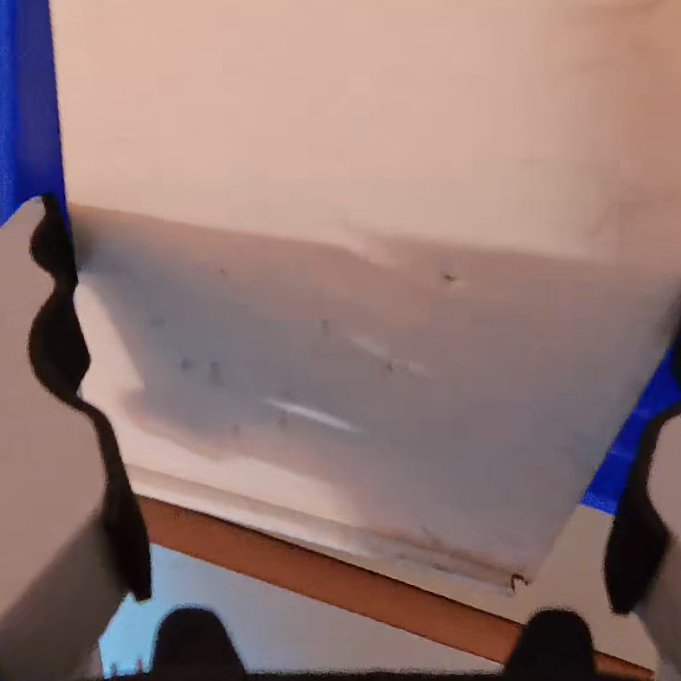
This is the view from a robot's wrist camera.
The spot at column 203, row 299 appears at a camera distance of 12.7 cm.
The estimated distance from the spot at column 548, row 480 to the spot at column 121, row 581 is 8.9 cm.
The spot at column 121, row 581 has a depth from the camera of 7.7 cm.
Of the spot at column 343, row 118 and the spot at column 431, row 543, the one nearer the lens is the spot at column 343, row 118.
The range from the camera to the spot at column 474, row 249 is 10.8 cm.
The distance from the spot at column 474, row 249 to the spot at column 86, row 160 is 6.5 cm.
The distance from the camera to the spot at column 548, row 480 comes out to 14.0 cm.
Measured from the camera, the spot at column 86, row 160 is 11.3 cm away.
